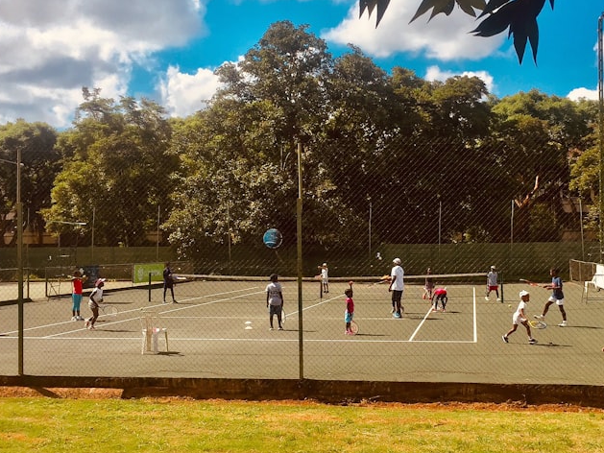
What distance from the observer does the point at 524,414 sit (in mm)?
9194

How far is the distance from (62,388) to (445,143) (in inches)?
384

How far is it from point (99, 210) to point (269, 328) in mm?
38468

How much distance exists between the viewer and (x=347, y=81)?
4550cm

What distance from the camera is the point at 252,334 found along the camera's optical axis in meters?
18.7

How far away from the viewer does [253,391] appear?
1063cm

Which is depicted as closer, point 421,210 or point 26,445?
point 26,445

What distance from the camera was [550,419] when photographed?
8642 millimetres

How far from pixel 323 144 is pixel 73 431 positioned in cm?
1769

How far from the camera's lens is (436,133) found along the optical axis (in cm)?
2184

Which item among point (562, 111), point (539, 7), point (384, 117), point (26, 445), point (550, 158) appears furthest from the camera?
point (562, 111)

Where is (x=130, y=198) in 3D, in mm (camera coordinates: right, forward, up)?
(-13072, 54829, 2159)

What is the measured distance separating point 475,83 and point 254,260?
2778 cm

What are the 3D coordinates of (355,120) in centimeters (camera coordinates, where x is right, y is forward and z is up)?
(247, 3183, 483)

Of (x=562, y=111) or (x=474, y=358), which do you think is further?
(x=562, y=111)

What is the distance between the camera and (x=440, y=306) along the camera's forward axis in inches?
986

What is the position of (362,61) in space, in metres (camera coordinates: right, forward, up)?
(3.97, 45.56, 10.73)

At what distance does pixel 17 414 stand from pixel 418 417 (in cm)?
524

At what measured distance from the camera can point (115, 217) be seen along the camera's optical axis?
5452 cm

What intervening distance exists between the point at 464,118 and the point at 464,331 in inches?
614

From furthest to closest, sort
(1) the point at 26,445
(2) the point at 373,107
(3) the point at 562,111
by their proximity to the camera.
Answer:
(3) the point at 562,111, (2) the point at 373,107, (1) the point at 26,445

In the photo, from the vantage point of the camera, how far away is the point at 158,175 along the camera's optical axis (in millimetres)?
55407

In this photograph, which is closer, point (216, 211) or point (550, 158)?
point (550, 158)
